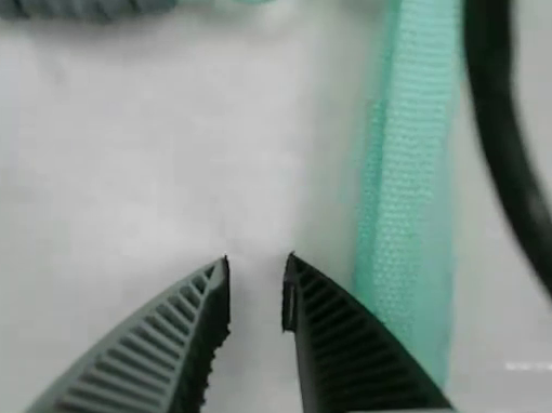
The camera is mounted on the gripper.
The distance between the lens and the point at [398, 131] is 5 in.
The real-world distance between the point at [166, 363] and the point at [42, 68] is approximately 4 in.
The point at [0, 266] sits 6 in from the camera.
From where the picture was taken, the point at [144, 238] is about 6 in away.
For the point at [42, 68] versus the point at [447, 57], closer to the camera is the point at [447, 57].
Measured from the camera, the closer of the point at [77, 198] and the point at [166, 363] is the point at [166, 363].
